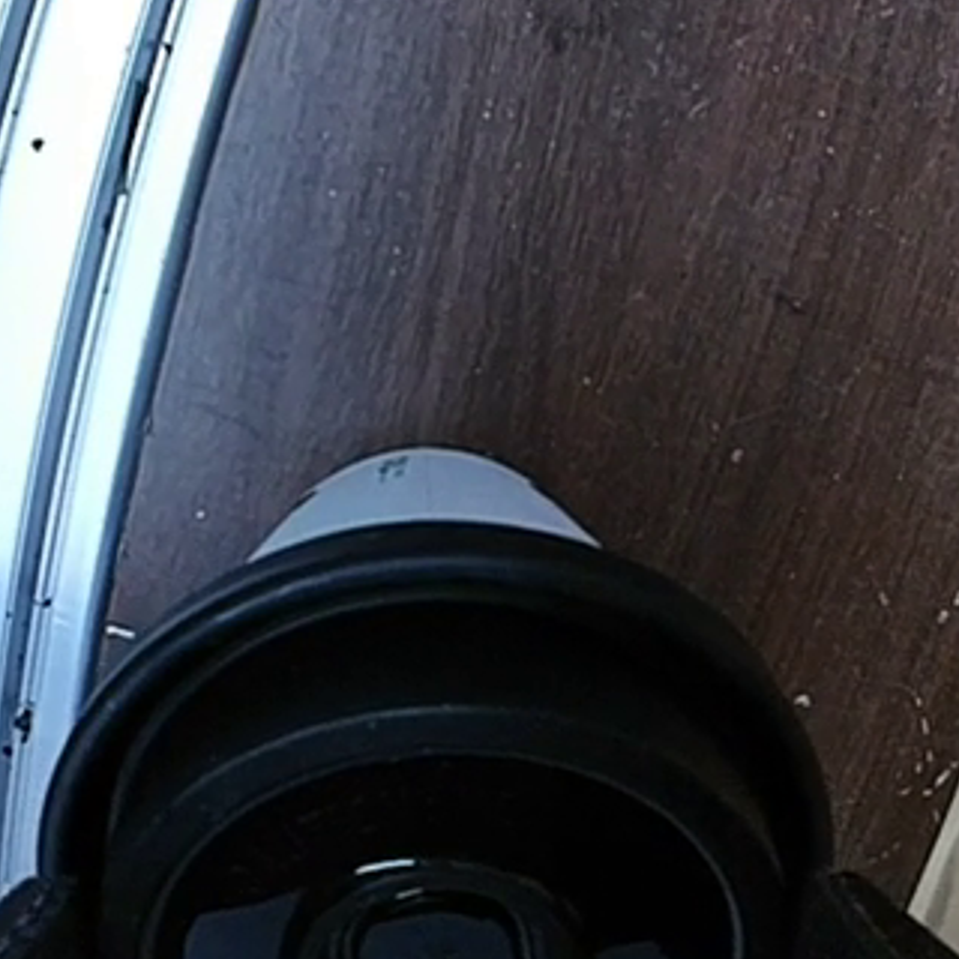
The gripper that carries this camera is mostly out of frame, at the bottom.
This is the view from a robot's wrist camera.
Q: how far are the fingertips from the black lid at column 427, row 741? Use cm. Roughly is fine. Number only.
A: 3
